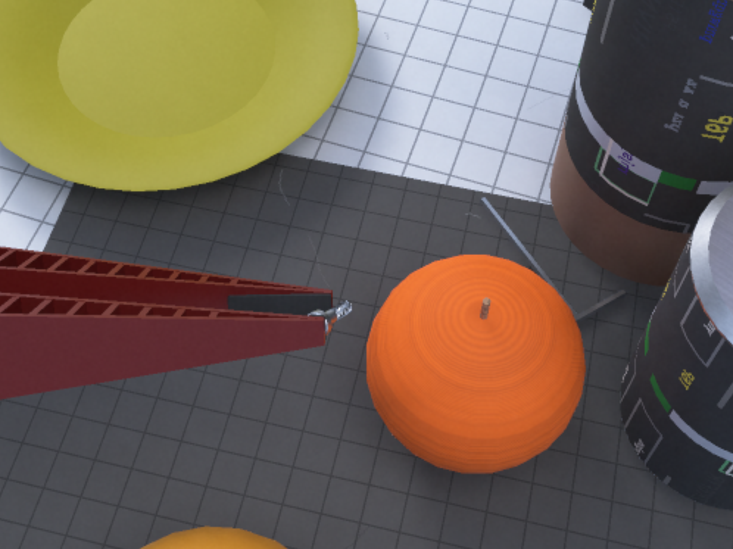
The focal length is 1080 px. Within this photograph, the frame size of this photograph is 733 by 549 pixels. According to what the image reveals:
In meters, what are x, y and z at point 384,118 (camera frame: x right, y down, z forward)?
(0.008, -0.069, 0.474)

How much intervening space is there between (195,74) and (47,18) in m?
0.076

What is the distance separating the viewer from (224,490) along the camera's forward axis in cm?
38.9

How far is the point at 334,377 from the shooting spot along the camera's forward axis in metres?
0.411

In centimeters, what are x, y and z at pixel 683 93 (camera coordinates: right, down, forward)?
(9.9, -5.6, 33.6)

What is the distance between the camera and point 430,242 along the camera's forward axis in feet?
1.447

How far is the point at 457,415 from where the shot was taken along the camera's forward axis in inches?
13.49

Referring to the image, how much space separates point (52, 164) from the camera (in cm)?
43.8

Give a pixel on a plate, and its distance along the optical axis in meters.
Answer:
(159,41), 0.489 meters

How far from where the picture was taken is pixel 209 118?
0.467m

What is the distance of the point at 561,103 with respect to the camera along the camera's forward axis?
479 mm

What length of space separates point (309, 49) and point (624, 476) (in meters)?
0.226

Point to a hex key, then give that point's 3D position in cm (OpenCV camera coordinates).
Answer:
(542, 273), at (7.0, -0.1, 43.1)

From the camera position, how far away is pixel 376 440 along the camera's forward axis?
1.308ft

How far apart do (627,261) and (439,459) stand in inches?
4.72
